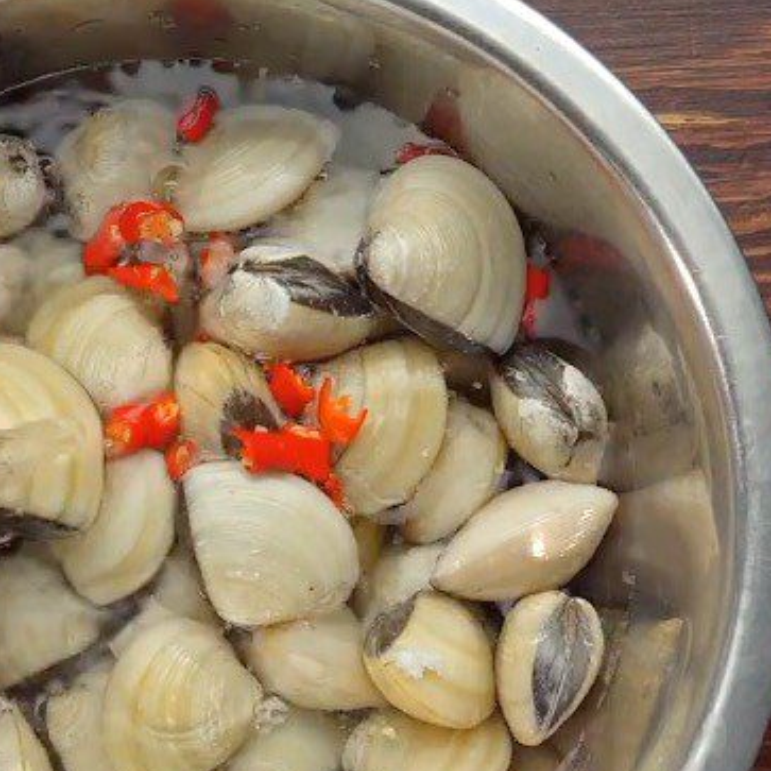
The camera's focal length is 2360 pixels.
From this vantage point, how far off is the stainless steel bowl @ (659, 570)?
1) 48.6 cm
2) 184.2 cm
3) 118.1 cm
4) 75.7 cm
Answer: 1
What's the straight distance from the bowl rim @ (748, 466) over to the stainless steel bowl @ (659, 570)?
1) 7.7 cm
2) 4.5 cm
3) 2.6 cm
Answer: 2
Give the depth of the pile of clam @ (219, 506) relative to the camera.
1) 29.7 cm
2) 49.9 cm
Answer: 2
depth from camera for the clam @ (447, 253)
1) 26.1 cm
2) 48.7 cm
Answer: 2
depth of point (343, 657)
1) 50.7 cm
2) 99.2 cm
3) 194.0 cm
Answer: 1
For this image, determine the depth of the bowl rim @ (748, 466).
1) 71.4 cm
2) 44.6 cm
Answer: 2
